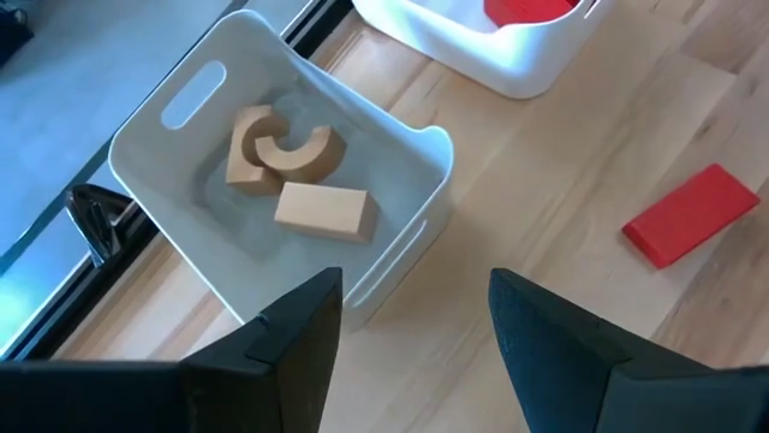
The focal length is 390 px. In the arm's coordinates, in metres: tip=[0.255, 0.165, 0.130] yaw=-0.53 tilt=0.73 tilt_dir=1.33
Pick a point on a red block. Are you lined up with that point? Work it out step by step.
Red block: pixel (711, 200)
Spot straight below the gripper: (464, 326)
Error right in the image: about 0.144 m
Error up in the image: about 0.063 m
Image right, in the arm's axes = (cos(yaw), sin(yaw)) = (cos(-0.53), sin(-0.53)) = (0.863, -0.506)
Image up, in the arm's axes = (-sin(yaw), cos(yaw)) = (0.506, 0.863)
Move = error right * image right + error up * image up = 0.144 * (0.863, -0.506) + 0.063 * (0.506, 0.863) = (0.156, -0.018) m
Goal = tip + move = (0.255, 0.165) + (0.156, -0.018) = (0.411, 0.147) m
Length of the move = sqrt(0.156^2 + (-0.018)^2) = 0.157 m
Lined up (within 0.02 m)? 0.157 >= 0.02, so no
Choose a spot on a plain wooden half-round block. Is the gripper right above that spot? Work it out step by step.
Plain wooden half-round block: pixel (305, 164)
Spot straight below the gripper: (464, 326)
Error right in the image: about -0.098 m
Error up in the image: about 0.110 m
Image right, in the arm's axes = (cos(yaw), sin(yaw)) = (cos(-0.53), sin(-0.53)) = (0.863, -0.506)
Image up, in the arm's axes = (-sin(yaw), cos(yaw)) = (0.506, 0.863)
Move = error right * image right + error up * image up = -0.098 * (0.863, -0.506) + 0.110 * (0.506, 0.863) = (-0.029, 0.145) m
Goal = tip + move = (0.255, 0.165) + (-0.029, 0.145) = (0.226, 0.310) m
Length of the move = sqrt((-0.029)^2 + 0.145^2) = 0.148 m
Lined up (within 0.02 m)? 0.148 >= 0.02, so no
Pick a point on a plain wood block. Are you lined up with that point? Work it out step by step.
Plain wood block: pixel (325, 211)
Spot straight below the gripper: (464, 326)
Error right in the image: about -0.083 m
Error up in the image: about 0.074 m
Image right, in the arm's axes = (cos(yaw), sin(yaw)) = (cos(-0.53), sin(-0.53)) = (0.863, -0.506)
Image up, in the arm's axes = (-sin(yaw), cos(yaw)) = (0.506, 0.863)
Move = error right * image right + error up * image up = -0.083 * (0.863, -0.506) + 0.074 * (0.506, 0.863) = (-0.034, 0.106) m
Goal = tip + move = (0.255, 0.165) + (-0.034, 0.106) = (0.221, 0.271) m
Length of the move = sqrt((-0.034)^2 + 0.106^2) = 0.111 m
Lined up (within 0.02 m)? 0.111 >= 0.02, so no
